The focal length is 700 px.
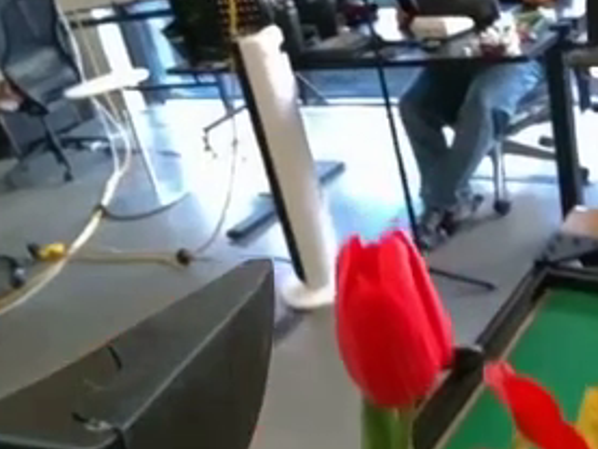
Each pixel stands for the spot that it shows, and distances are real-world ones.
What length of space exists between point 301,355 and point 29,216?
6.944 ft

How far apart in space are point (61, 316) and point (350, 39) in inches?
59.06

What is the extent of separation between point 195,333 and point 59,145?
4540 mm

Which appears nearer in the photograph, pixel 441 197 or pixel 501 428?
pixel 501 428

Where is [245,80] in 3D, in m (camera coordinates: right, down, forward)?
(-0.156, -0.429, 2.092)

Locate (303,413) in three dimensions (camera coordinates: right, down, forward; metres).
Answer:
(0.019, 0.506, 1.942)

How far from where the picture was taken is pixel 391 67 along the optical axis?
2027 mm

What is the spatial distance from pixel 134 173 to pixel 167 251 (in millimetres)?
1081

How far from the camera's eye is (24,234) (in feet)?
11.550

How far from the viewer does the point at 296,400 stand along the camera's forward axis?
78.44 inches

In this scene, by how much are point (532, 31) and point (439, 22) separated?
30.4 centimetres

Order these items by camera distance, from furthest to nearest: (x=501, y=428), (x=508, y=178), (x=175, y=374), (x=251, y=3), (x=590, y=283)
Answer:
(x=508, y=178)
(x=251, y=3)
(x=590, y=283)
(x=501, y=428)
(x=175, y=374)

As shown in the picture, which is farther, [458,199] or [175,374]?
[458,199]

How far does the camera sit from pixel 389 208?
2827mm

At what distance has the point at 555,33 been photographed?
71.46 inches

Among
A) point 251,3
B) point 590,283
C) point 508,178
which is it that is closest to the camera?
point 590,283

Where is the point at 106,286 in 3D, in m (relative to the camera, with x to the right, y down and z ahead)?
(-0.746, 0.236, 2.899)

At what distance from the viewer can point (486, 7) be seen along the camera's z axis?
207.0cm

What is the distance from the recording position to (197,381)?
77 millimetres

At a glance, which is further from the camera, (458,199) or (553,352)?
(458,199)

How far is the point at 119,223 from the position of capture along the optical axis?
3437 millimetres

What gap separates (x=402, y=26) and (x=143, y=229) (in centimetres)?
162.4

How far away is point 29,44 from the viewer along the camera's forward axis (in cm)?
390.4
